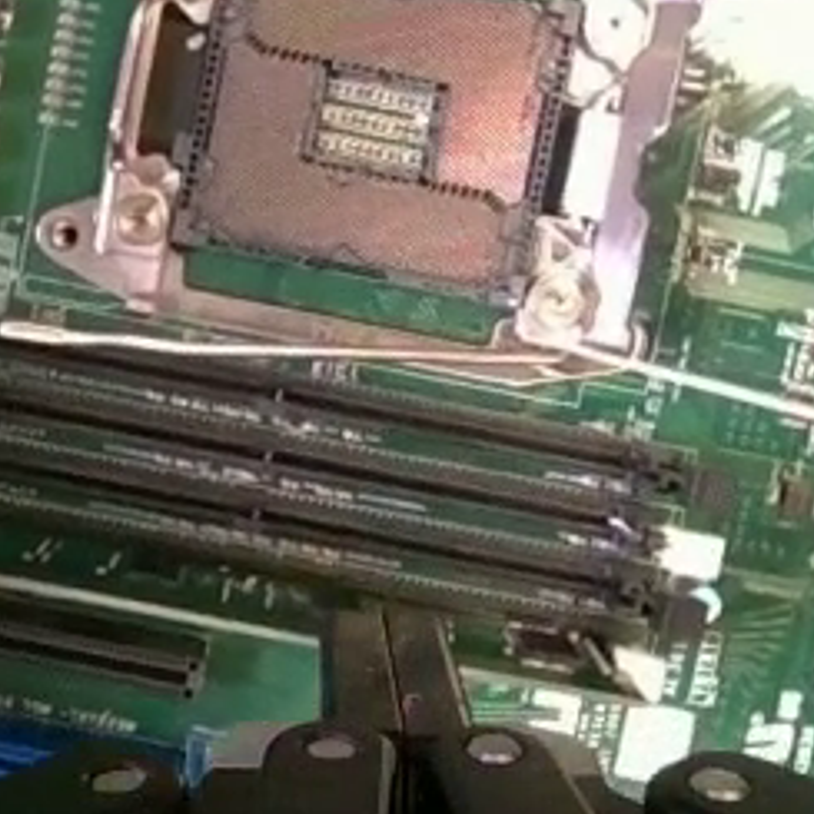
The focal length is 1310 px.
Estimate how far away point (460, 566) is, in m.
0.22
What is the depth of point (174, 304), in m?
0.22
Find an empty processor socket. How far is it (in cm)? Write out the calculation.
Pixel: (370, 121)
Opposite edges: (204, 86), (550, 150)
Size in pixels = √((550 − 204)² + (150 − 86)²) = 352 px
Physical size ≈ 5.8 cm
Depth = focal length × physical size ÷ size in pixels = 1310 × 5.8 ÷ 352 = 21.6 cm
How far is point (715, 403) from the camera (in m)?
0.22
